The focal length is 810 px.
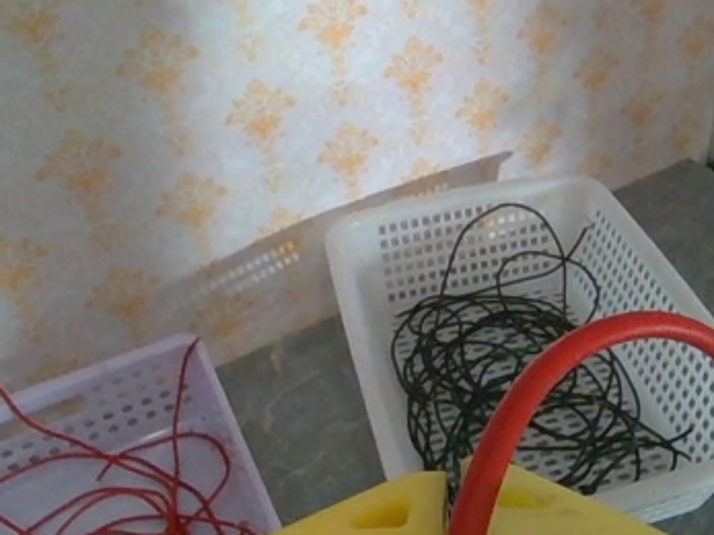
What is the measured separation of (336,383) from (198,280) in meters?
0.149

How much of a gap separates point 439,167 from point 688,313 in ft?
0.932

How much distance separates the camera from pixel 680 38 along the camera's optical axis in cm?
83.3

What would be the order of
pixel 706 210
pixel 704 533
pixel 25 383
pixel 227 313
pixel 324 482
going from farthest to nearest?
pixel 706 210 → pixel 227 313 → pixel 25 383 → pixel 324 482 → pixel 704 533

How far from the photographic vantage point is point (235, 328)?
771 mm

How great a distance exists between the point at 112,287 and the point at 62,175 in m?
0.110

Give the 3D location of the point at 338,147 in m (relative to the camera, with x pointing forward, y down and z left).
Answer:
(0.714, -0.107, 0.015)

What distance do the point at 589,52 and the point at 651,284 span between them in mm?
271

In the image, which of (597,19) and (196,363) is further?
(597,19)

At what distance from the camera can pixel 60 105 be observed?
0.591 metres

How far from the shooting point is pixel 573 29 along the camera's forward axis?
29.88 inches

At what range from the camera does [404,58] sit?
2.278ft

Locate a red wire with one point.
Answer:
[630,328]

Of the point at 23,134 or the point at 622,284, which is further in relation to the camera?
the point at 622,284

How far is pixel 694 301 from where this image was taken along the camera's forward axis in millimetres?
600

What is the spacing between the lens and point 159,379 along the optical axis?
672 millimetres

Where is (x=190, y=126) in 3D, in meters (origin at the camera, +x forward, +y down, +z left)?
(0.643, -0.111, 0.128)

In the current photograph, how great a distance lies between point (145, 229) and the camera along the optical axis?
2.211 feet
